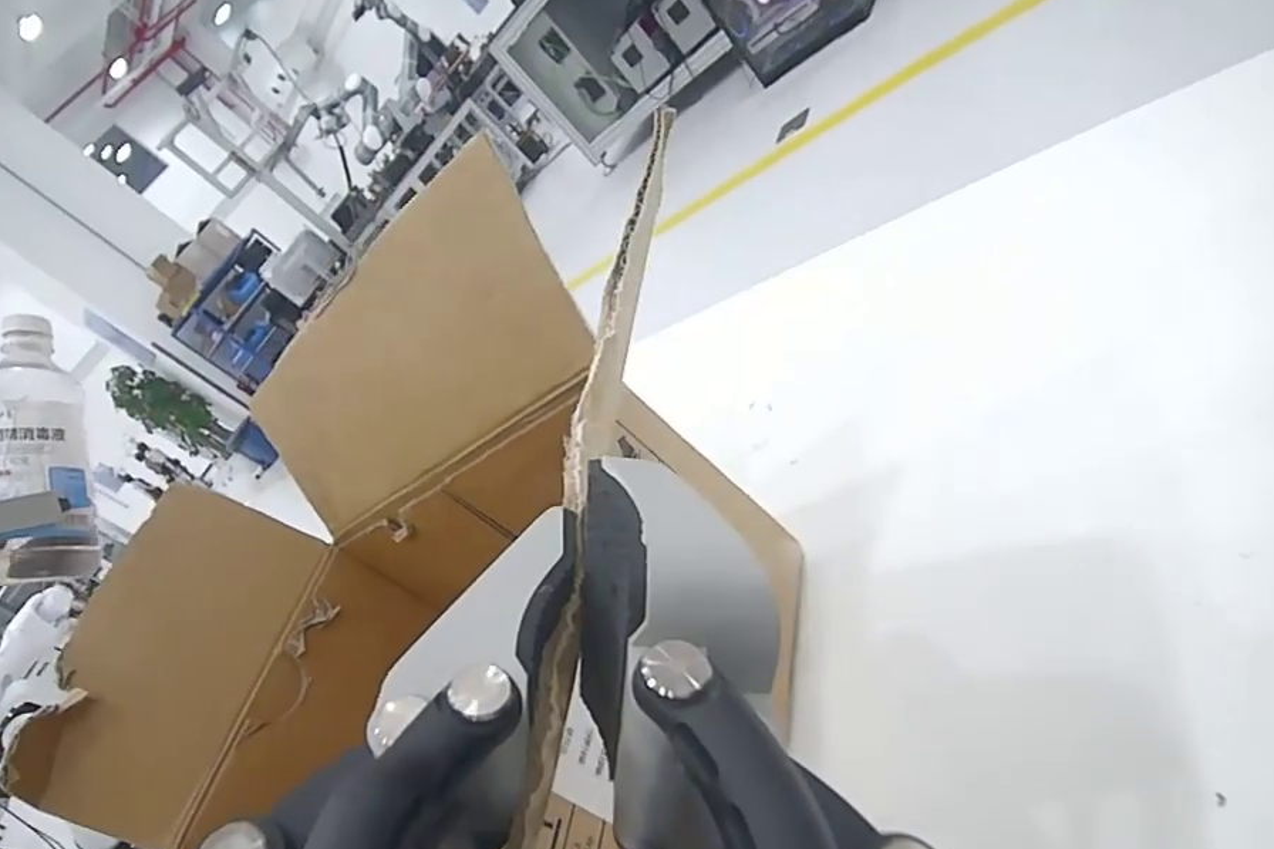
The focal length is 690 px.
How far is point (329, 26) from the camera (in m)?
5.674
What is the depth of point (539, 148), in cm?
508.7
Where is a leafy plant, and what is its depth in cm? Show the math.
Position in the image: (174, 413)
Edge pixels: (110, 376), (227, 441)
Size in the image = √((227 − 110)² + (441 − 376)²) = 134 px
Physical size ≈ 116.7 cm
Depth = focal length × physical size ÷ size in the image = 690 × 116.7 ÷ 134 = 600.9 cm
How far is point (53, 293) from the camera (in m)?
5.110
